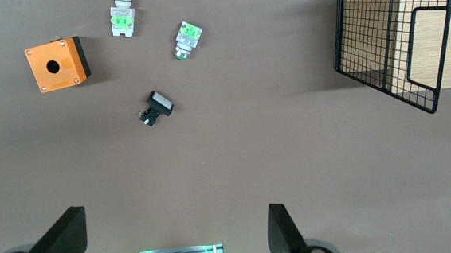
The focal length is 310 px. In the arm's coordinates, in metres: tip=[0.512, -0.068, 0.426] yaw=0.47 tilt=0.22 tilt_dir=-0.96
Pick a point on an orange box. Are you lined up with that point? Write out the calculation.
Orange box: pixel (58, 64)
Going straight down, the gripper lands at: (185, 59)
Gap right in the picture ≈ -0.209 m
Gap up in the picture ≈ 0.010 m
Picture right, in the arm's axes = (cos(yaw), sin(yaw)) = (cos(0.47), sin(0.47)) = (0.892, 0.453)
Picture up, in the arm's axes = (-sin(yaw), cos(yaw)) = (-0.453, 0.892)
Move = gap right × picture right + gap up × picture up = -0.209 × (0.892, 0.453) + 0.010 × (-0.453, 0.892) = (-0.191, -0.086) m
New position = tip + move = (0.512, -0.068) + (-0.191, -0.086) = (0.321, -0.154) m
Distance to move = √((-0.191)² + (-0.086)²) = 0.209 m
Lined up (within 0.02 m)? 0.209 ≥ 0.02, so no
